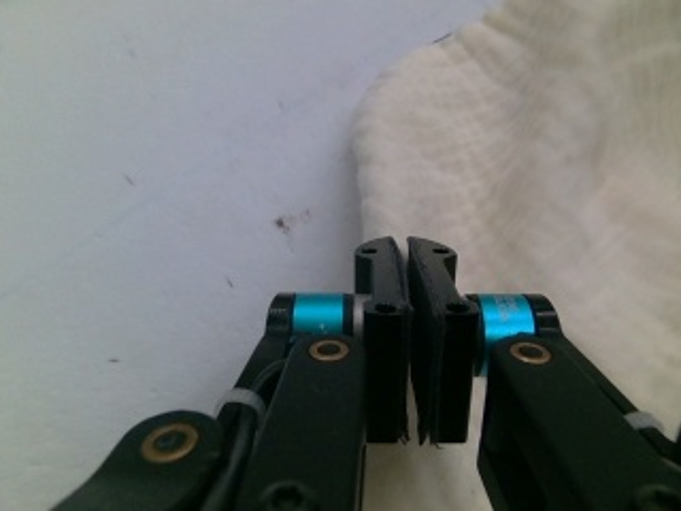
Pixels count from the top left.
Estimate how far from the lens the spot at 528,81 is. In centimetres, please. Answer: About 17.0 cm.
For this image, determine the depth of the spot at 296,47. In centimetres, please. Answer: About 21.1 cm.
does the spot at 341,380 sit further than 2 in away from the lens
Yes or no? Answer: Yes.
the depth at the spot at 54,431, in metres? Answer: About 0.123 m.
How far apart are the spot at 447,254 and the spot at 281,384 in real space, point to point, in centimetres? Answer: About 4.8 cm.
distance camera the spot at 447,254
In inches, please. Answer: About 3.8 in.
